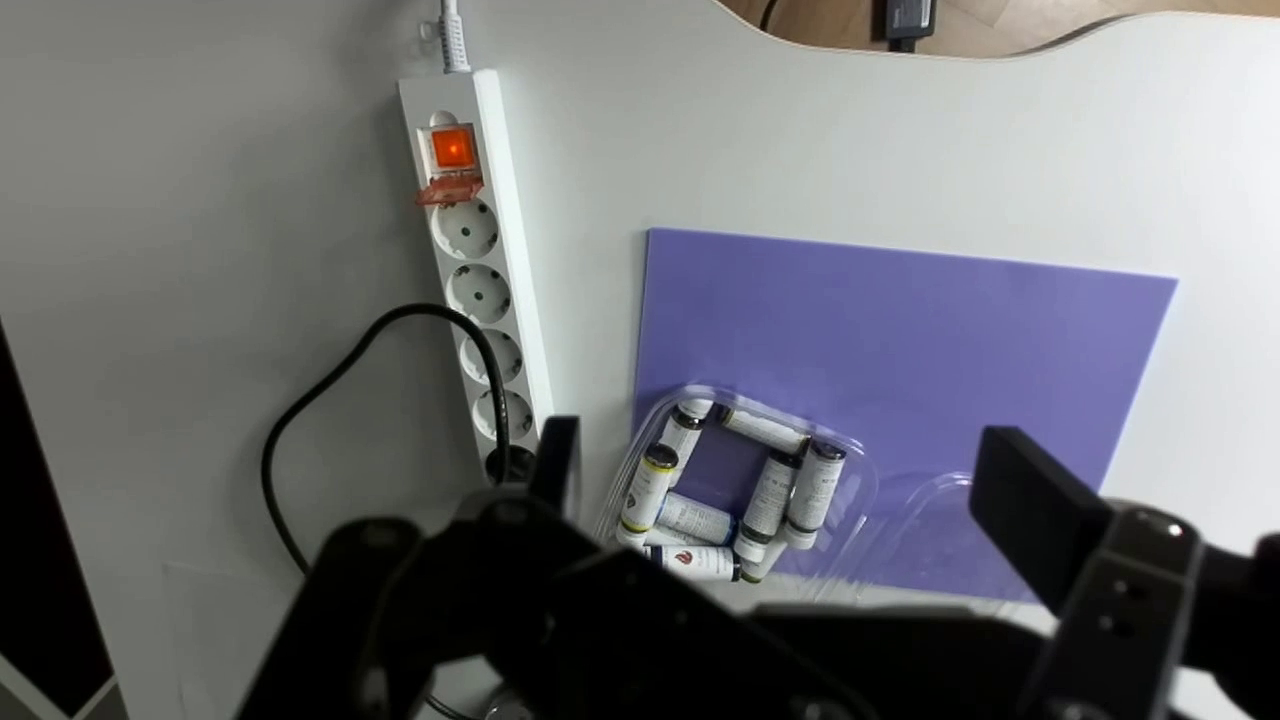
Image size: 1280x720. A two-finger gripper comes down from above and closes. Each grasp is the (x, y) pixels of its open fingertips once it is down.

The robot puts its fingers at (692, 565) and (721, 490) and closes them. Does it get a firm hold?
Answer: Yes

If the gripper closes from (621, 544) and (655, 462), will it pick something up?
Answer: No

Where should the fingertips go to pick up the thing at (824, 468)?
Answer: [[739, 460], [846, 491]]

